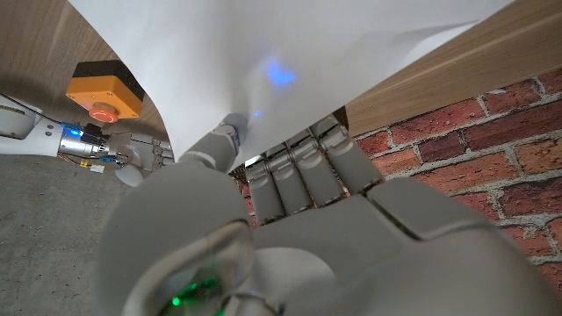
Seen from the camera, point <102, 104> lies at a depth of 31.2 centimetres.
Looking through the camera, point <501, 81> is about 43.6 centimetres away.
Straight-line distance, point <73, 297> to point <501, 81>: 124.7 centimetres.
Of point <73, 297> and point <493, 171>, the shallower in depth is point <493, 171>.
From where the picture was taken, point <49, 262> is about 56.9 centimetres away.
